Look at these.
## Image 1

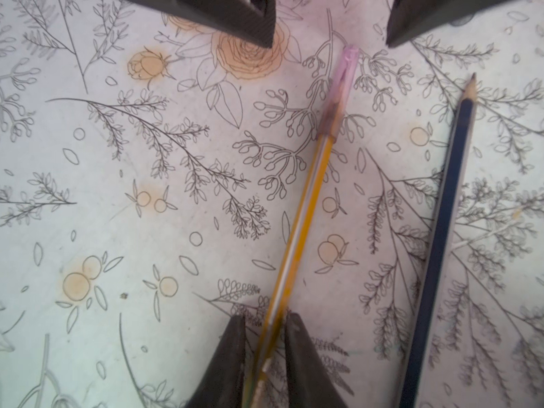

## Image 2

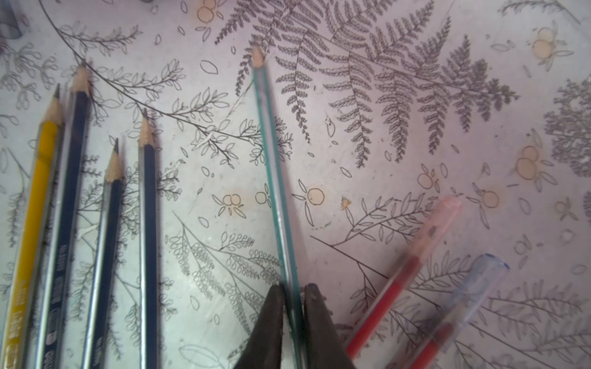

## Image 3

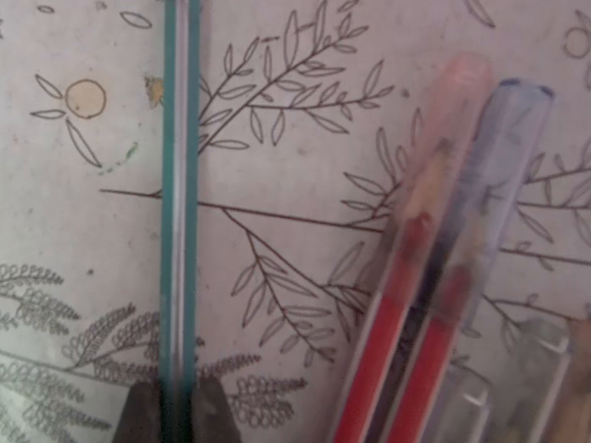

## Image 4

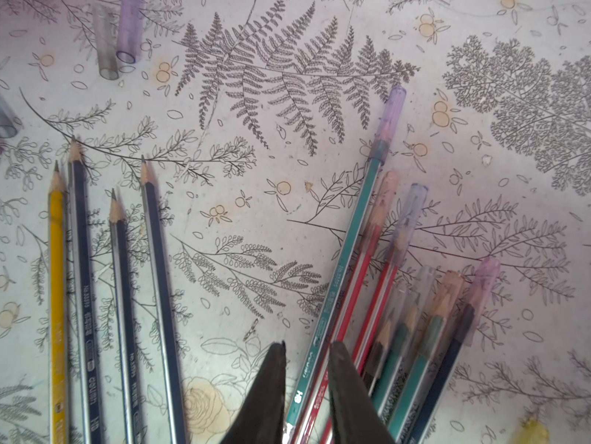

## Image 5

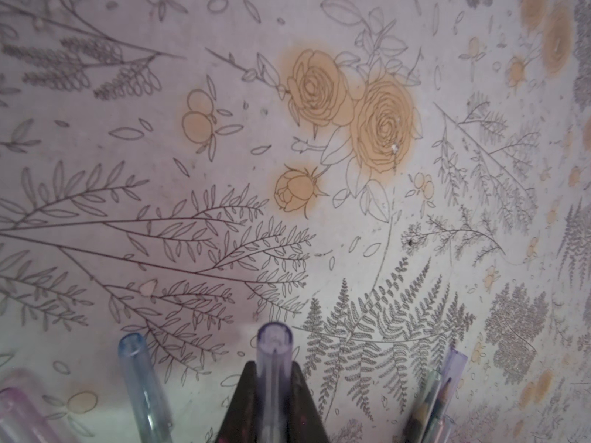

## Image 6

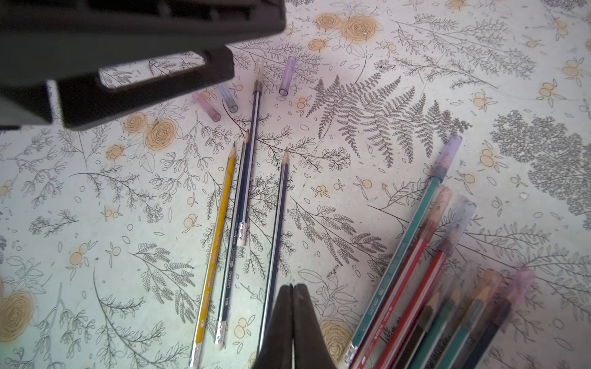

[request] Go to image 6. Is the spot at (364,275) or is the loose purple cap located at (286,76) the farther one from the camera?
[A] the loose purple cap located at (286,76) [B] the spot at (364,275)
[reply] A
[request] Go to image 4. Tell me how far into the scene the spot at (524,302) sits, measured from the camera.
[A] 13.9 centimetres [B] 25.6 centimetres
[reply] A
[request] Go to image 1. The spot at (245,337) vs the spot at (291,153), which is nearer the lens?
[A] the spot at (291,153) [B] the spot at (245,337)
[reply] B
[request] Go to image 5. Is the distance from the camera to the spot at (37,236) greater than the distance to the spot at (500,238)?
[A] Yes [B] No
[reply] B
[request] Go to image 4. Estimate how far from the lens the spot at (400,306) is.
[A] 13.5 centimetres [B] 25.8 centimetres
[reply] A
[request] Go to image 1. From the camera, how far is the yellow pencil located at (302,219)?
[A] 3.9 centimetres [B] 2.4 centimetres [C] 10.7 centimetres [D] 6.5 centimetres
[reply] C
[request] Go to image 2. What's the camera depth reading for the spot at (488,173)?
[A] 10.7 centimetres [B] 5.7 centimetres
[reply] A
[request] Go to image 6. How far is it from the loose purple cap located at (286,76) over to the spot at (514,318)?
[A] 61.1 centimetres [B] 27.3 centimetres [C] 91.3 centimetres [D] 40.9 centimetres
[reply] B
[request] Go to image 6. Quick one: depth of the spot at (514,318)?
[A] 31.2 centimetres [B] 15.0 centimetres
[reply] B
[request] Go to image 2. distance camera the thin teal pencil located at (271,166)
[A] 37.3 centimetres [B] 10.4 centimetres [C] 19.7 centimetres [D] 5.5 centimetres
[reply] B
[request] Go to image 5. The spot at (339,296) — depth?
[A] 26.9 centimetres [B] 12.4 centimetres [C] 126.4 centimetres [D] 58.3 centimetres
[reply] B
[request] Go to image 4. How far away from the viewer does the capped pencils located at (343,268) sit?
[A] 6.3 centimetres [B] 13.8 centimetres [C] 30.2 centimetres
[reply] B
